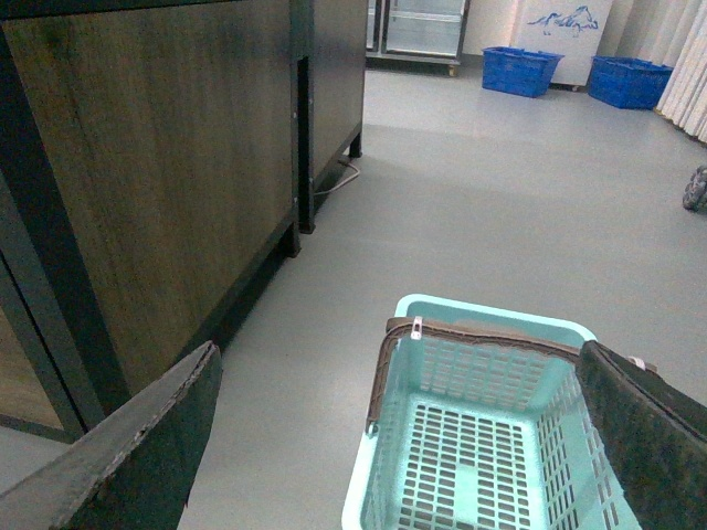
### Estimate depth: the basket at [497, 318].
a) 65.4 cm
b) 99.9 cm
a)

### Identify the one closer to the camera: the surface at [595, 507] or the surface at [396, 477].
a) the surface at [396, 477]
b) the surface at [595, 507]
b)

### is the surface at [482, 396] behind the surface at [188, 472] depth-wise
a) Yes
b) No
a)

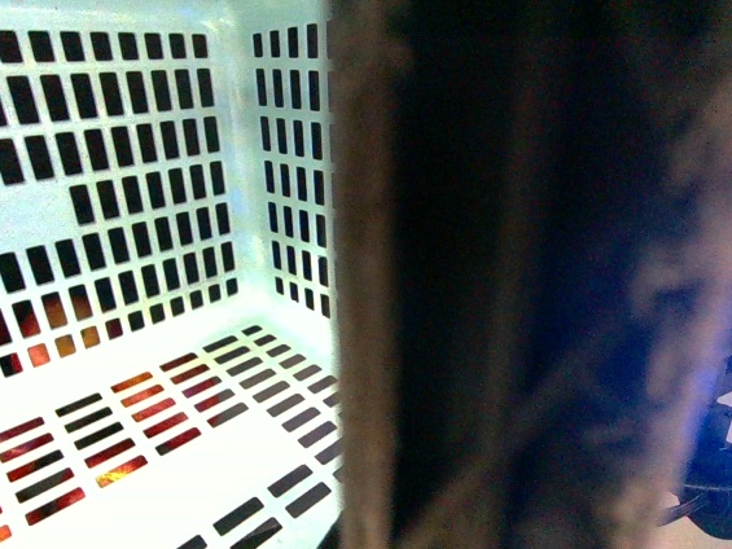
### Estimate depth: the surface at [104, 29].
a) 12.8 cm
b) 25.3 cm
b)

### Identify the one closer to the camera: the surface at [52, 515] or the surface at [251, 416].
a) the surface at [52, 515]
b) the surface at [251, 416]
a)

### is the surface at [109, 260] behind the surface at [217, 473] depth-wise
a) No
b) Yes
b)

